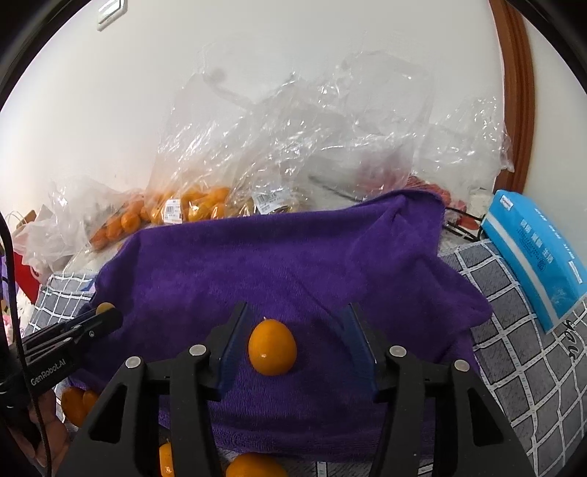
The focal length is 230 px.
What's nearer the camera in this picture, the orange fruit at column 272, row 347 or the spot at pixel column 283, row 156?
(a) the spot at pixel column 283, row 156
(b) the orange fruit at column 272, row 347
b
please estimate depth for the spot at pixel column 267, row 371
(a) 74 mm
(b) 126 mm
b
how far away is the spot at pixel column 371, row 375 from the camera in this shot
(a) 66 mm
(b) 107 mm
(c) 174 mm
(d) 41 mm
a
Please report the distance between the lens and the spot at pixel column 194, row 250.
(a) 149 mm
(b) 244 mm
b
